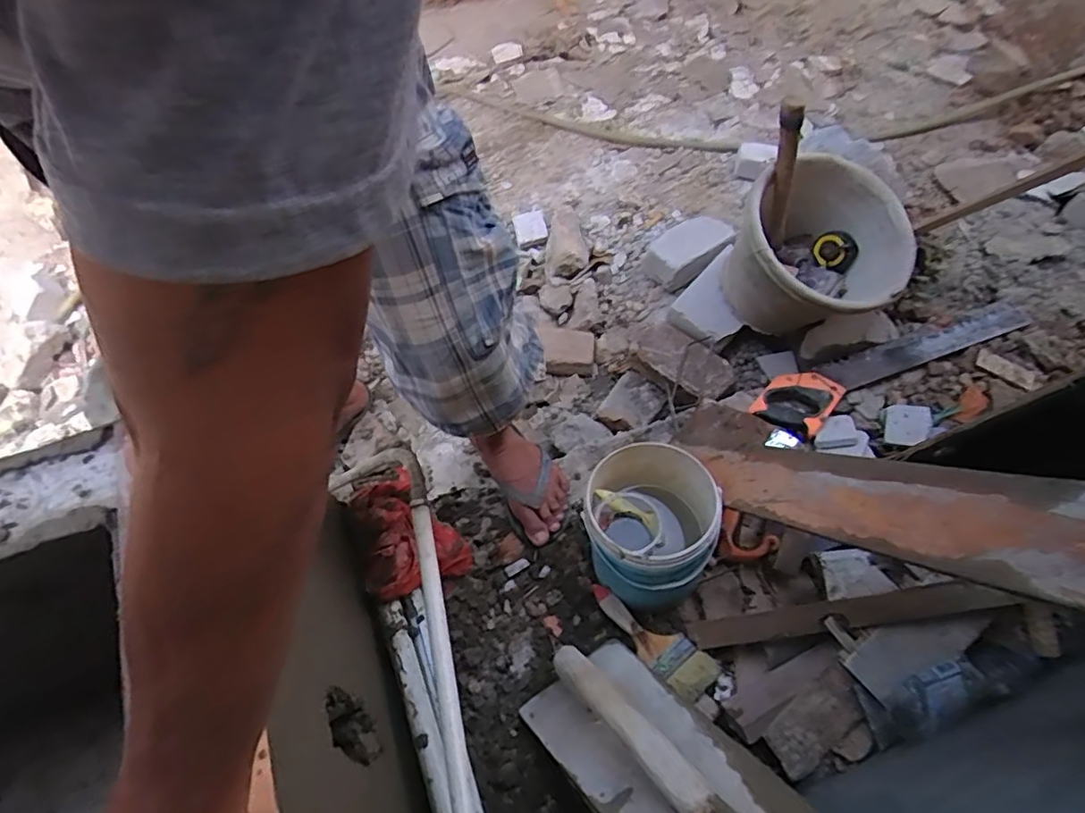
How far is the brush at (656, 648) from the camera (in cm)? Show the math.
Edges: (592, 587), (712, 685)
Physical span across the view ≈ 21.9 cm
Apparent span = sqrt((712 - 592)^2 + (685 - 587)^2) = 155 px
Focal length ≈ 600 px
Distance = focal length * physical span / apparent span = 600 * 21.9 / 155 = 84.8 cm
